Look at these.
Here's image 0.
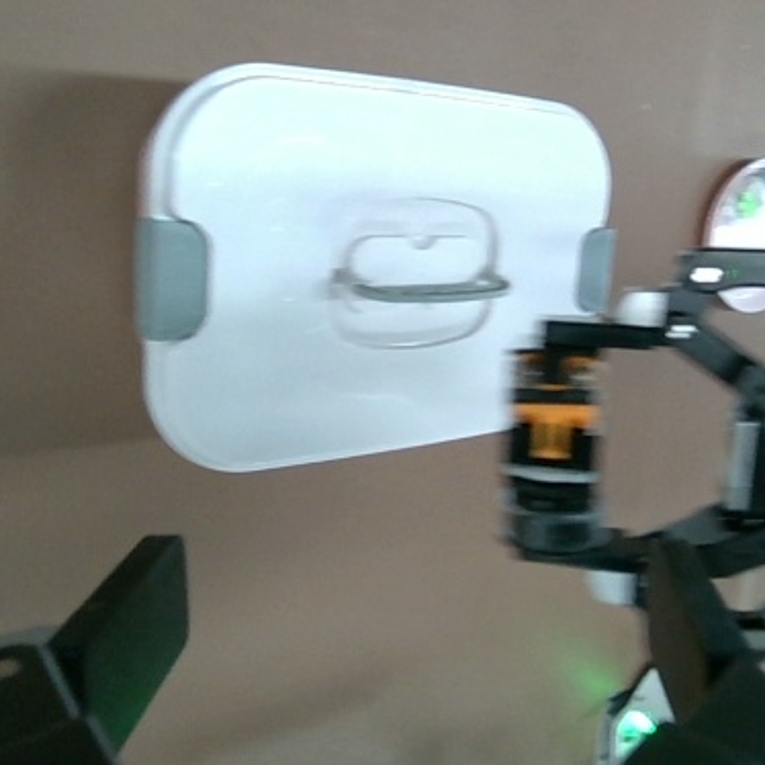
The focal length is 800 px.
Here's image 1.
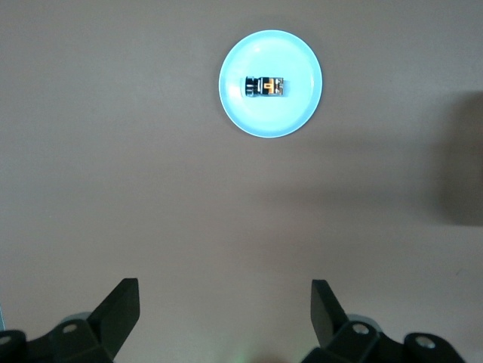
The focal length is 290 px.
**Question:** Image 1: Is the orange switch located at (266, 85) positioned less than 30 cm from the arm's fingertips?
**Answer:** nope

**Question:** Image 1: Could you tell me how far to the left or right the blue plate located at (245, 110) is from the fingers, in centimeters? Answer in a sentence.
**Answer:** The TCP must translate sideways to align with the blue plate located at (245, 110), by 1.3 cm right.

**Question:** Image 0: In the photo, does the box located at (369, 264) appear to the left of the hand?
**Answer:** yep

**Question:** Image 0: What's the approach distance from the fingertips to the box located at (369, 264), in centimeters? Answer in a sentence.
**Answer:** Depth-wise, along the approach, the box located at (369, 264) lies in front of the fingers by 32.8 cm.

